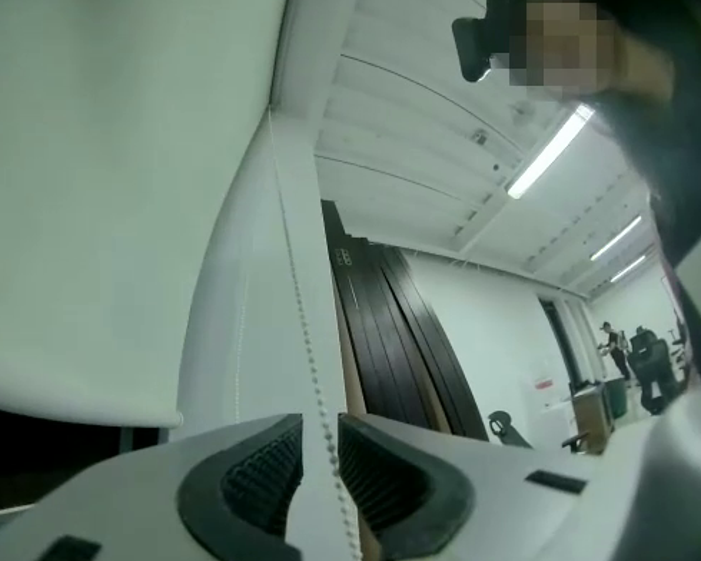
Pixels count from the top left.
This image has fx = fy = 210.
By my estimate, the surface at (x=488, y=337) is 2.2 m from the camera.
The scene depth at the surface at (x=275, y=364) is 0.3 m.
The surface at (x=407, y=148) has a depth from the camera of 1.7 m.
